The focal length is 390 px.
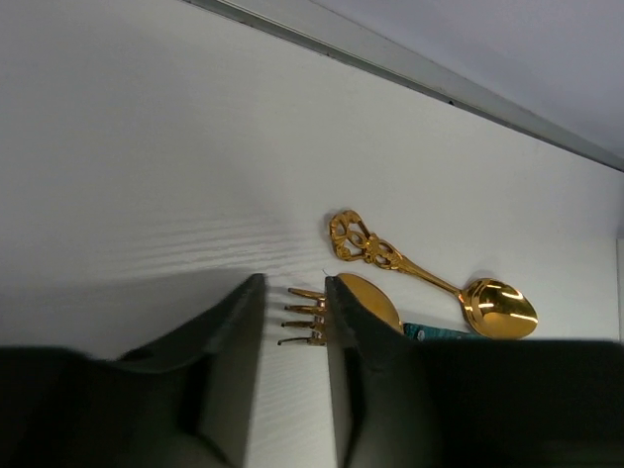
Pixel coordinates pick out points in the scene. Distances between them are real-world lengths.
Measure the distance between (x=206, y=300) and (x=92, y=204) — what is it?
5.1cm

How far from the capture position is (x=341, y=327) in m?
0.093

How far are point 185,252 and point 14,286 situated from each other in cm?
5.1

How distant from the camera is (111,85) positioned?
0.407ft

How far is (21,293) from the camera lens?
10.7 cm

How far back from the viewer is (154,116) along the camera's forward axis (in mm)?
133

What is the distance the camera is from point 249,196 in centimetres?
15.8

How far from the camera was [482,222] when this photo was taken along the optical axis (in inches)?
11.64

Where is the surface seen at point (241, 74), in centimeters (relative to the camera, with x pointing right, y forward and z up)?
(-2.9, 15.7, 6.5)

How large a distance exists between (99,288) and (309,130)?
111mm

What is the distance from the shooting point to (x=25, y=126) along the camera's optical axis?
109 mm

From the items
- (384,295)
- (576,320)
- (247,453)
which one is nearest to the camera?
(247,453)

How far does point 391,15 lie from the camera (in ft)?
0.719

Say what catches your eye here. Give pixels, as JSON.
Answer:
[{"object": "fork", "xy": [364, 295]}]

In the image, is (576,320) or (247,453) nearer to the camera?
(247,453)

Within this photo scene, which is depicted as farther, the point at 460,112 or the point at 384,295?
the point at 460,112

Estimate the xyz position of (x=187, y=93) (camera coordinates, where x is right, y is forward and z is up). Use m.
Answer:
(-0.046, 0.141, 0.051)

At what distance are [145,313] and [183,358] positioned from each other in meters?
0.068
